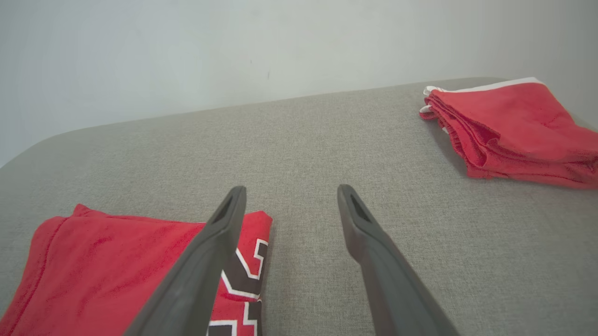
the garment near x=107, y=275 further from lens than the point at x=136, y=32 no
